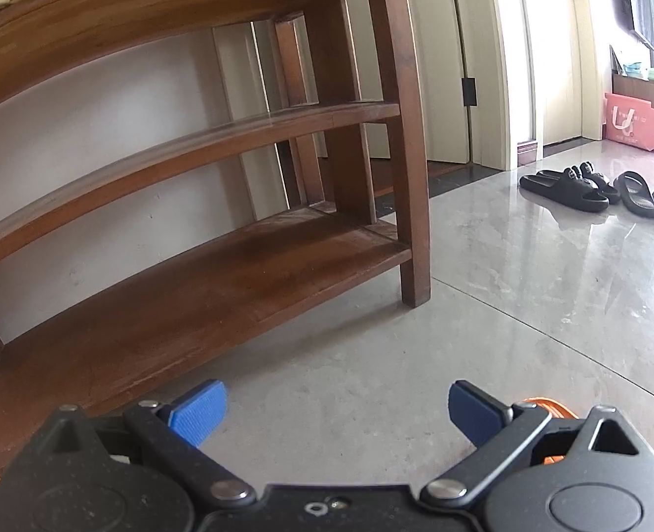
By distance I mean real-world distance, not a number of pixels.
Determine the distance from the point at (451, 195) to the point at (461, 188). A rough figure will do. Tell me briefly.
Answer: Approximately 0.06 meters.
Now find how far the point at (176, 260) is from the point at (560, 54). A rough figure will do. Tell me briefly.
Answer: Straight line: 1.84 meters.
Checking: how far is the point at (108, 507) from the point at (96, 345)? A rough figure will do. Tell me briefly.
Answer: That's roughly 0.43 meters.
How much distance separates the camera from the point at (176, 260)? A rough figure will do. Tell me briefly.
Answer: 0.57 meters or so.
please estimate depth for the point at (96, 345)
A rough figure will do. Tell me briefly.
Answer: That's 0.39 meters.
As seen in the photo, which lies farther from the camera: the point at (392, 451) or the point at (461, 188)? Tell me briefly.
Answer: the point at (461, 188)
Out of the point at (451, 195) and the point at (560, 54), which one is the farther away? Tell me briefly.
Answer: the point at (560, 54)
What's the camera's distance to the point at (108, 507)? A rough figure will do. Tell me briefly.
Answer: Depth: 0.05 meters.
